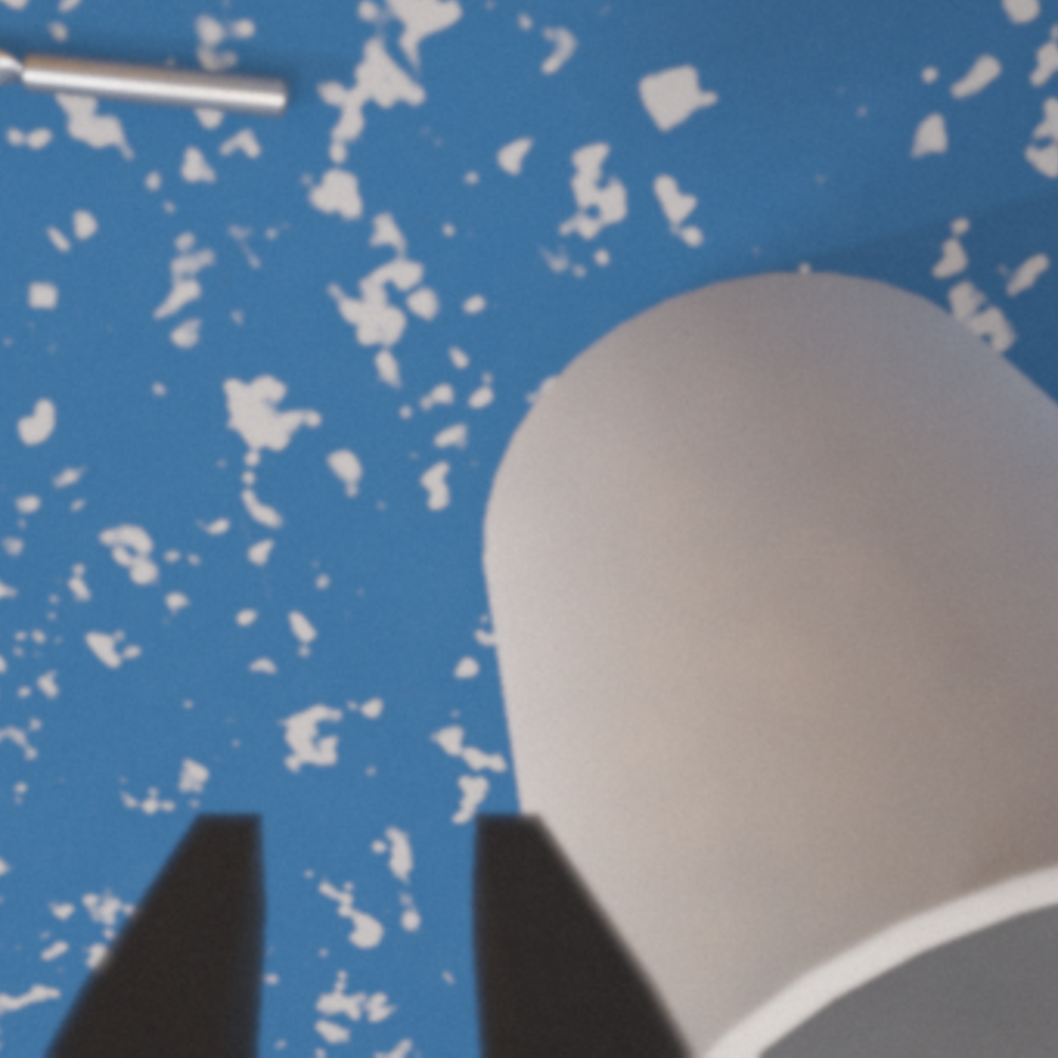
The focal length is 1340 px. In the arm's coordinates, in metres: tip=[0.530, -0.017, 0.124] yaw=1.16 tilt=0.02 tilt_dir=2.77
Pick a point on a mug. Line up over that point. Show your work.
Mug: at (919, 702)
Spot straight below the gripper: (368, 306)
Error right in the image ≈ 0.042 m
Error up in the image ≈ 0.001 m
Image right, in the arm's axes = (cos(yaw), sin(yaw)) = (cos(1.16), sin(1.16)) = (0.399, 0.917)
Image up, in the arm's axes = (-sin(yaw), cos(yaw)) = (-0.917, 0.399)
Move = error right × image right + error up × image up = 0.042 × (0.399, 0.917) + 0.001 × (-0.917, 0.399) = (0.016, 0.039) m
Target = tip + move = (0.530, -0.017) + (0.016, 0.039) = (0.546, 0.022) m
Length of the move = √(0.016² + 0.039²) = 0.042 m
Already lined up (within 0.02 m)? 0.042 ≥ 0.02, so no
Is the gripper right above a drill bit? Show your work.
Drill bit: at (13, 69)
Spot straight below the gripper: (368, 306)
Error right in the image ≈ -0.044 m
Error up in the image ≈ 0.032 m
Image right, in the arm's axes = (cos(yaw), sin(yaw)) = (cos(1.16), sin(1.16)) = (0.399, 0.917)
Image up, in the arm's axes = (-sin(yaw), cos(yaw)) = (-0.917, 0.399)
Move = error right × image right + error up × image up = -0.044 × (0.399, 0.917) + 0.032 × (-0.917, 0.399) = (-0.047, -0.028) m
Target = tip + move = (0.530, -0.017) + (-0.047, -0.028) = (0.483, -0.045) m
Length of the move = √((-0.047)² + (-0.028)²) = 0.055 m
Lined up (within 0.02 m)? 0.055 ≥ 0.02, so no
